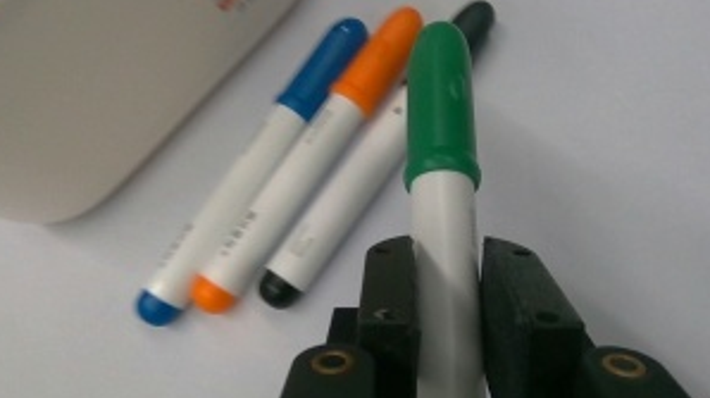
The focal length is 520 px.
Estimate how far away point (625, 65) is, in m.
0.19
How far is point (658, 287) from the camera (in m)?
0.17
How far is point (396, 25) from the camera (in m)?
0.20
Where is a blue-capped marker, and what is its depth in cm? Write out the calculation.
Position in the image: (165, 296)
Opposite edges: (148, 322), (351, 19)
Size in pixels = √((351 - 148)² + (322 - 19)²) = 365 px
Physical size ≈ 13.4 cm
Distance = focal length · physical size / size in pixels = 520 · 13.4 / 365 = 19.1 cm
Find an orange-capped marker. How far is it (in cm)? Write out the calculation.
Position in the image: (365, 82)
Opposite edges: (204, 307), (416, 11)
Size in pixels = √((416 - 204)² + (307 - 11)²) = 364 px
Physical size ≈ 13.4 cm
Distance = focal length · physical size / size in pixels = 520 · 13.4 / 364 = 19.1 cm
